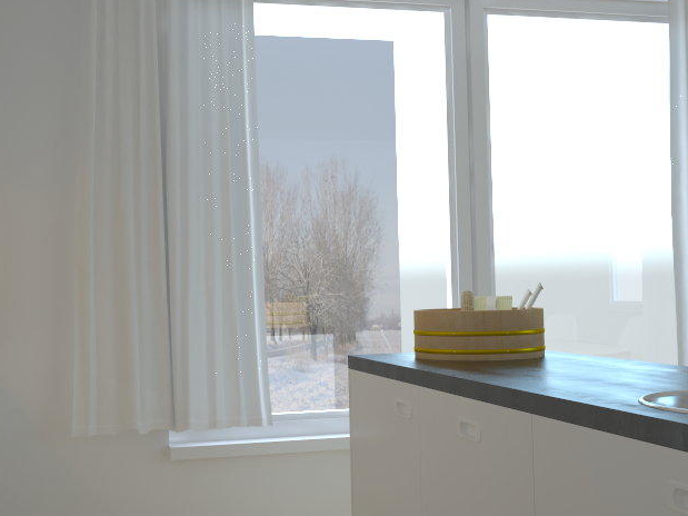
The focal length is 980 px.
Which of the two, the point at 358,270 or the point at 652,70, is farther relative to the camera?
the point at 652,70

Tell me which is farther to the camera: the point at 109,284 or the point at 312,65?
the point at 312,65

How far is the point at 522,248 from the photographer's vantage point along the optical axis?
14.7 ft

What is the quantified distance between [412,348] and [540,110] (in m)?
1.24

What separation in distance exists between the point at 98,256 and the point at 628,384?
2.34 metres

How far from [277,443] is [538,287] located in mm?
1420

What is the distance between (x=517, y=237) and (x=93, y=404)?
1.99m

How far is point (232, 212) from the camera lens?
391cm

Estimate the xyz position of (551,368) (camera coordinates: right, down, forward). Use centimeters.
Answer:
(51, 27, 243)

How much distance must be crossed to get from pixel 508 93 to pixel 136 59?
1686mm

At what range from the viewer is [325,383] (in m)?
4.18

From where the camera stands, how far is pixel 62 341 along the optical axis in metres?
3.79

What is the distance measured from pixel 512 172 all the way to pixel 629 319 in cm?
88

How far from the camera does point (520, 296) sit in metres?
4.46

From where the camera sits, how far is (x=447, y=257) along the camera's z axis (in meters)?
4.37

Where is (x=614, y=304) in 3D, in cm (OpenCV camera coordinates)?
(124, 21, 460)

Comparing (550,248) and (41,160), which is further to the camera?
(550,248)

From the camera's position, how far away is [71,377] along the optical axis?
3795 mm

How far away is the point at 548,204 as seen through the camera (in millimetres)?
4520

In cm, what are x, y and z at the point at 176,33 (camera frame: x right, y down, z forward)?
(-67, -89, 389)

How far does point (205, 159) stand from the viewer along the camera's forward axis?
3900 mm

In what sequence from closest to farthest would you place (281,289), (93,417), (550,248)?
(93,417) < (281,289) < (550,248)

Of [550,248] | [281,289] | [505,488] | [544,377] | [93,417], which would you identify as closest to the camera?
[505,488]
